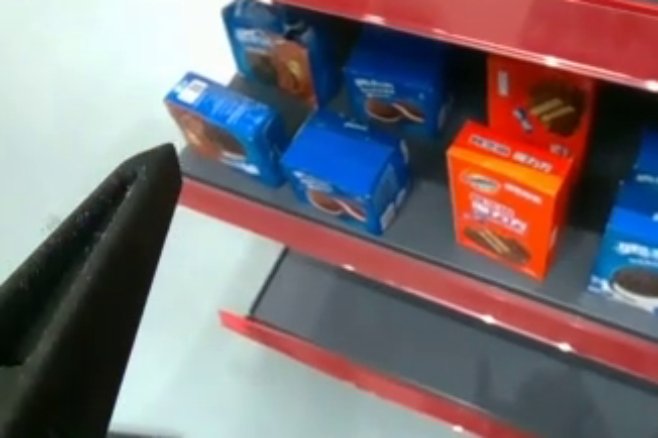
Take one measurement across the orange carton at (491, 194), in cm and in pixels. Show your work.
Real span ≈ 10.6 cm
Endpoints: (450, 179), (561, 221)
Span in pixels = √((561 - 450)² + (221 - 179)²) = 119 px
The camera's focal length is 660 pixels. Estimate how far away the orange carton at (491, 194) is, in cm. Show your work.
Depth = focal length · real span / span in pixels = 660 · 10.6 / 119 = 58.8 cm
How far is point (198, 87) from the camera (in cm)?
76.7
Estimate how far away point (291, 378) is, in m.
1.184
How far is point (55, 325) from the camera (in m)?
0.085
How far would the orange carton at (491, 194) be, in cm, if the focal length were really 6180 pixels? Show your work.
Depth = focal length · real span / span in pixels = 6180 · 10.6 / 119 = 550.5 cm
